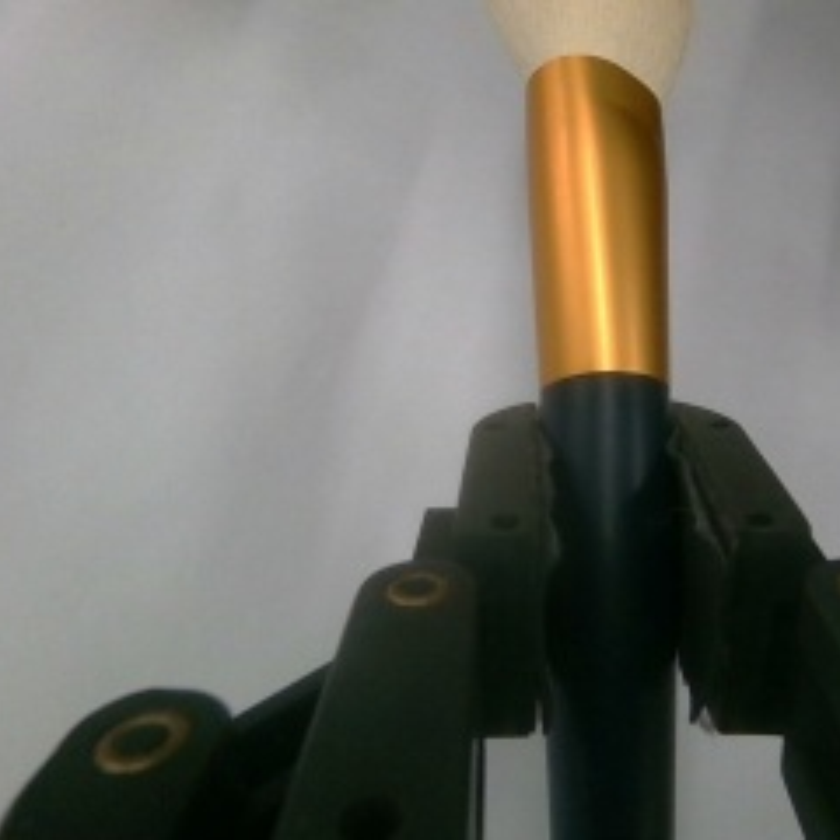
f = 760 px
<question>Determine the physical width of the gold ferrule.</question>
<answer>15 mm</answer>
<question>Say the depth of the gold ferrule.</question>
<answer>87 mm</answer>
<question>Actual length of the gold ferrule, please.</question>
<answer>38 mm</answer>
